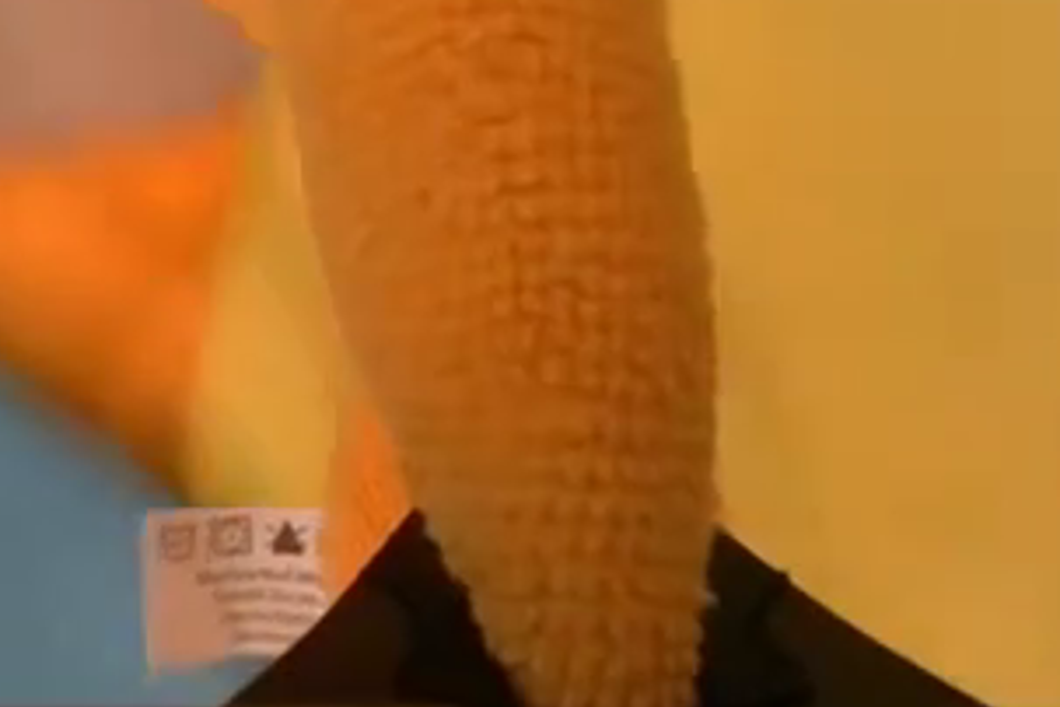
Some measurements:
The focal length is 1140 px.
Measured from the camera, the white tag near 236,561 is 214 mm away.
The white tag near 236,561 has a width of 34 mm.
